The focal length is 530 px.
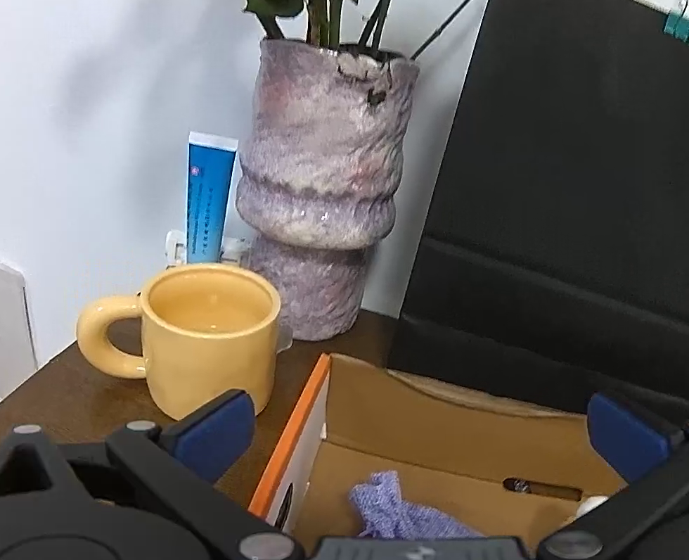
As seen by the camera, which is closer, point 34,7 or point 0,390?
point 34,7

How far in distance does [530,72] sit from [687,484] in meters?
0.29

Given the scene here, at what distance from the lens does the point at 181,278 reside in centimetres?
36.8

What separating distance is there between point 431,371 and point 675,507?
13.35 inches

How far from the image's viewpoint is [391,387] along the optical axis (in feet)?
1.02

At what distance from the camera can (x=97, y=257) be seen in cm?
64.3

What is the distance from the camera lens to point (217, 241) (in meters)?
0.46

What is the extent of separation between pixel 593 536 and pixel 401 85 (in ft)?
1.15

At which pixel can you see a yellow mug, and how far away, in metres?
(202, 334), 0.305 metres

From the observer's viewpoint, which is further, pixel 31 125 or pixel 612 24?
pixel 31 125

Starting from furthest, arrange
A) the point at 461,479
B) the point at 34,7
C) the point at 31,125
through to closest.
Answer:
the point at 31,125
the point at 34,7
the point at 461,479

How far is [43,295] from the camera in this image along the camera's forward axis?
2.352 feet

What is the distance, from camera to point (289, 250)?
418mm

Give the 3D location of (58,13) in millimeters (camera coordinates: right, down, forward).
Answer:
(-377, -327, 532)

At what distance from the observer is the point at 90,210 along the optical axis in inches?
24.38

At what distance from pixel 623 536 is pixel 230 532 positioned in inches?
2.10

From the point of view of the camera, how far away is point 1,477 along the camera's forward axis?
0.07m

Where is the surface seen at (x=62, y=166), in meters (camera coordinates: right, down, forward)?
(-0.377, -0.143, 0.611)

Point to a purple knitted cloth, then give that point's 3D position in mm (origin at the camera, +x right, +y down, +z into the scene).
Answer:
(389, 503), at (20, 113, 250)
